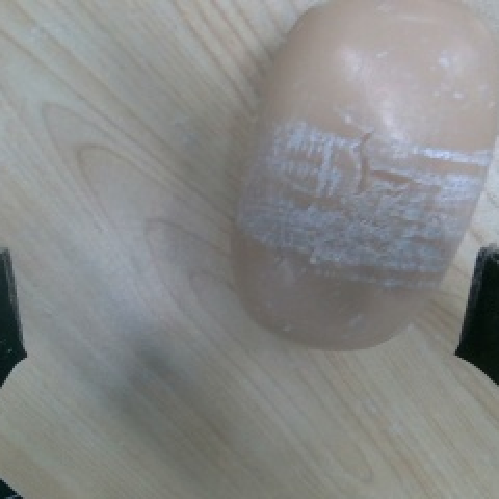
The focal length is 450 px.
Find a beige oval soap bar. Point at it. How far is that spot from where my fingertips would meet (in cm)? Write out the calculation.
Where the fingertips would meet: pixel (250, 284), depth ≈ 11.2 cm
Beige oval soap bar: pixel (371, 161), depth ≈ 10.0 cm
Ahead = object depth - fingertip depth = 10.0 - 11.2 = -1.2 cm
Right of the fingertips ≈ 2.6 cm
Down from the fingertips ≈ -2.8 cm
Straight-line distance = √(ahead² + right² + down²) = √((-1.2)² + 2.6² + (-2.8)²) = 4.0 cm
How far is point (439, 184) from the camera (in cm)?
10.1
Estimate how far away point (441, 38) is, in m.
0.095
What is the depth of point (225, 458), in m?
0.172
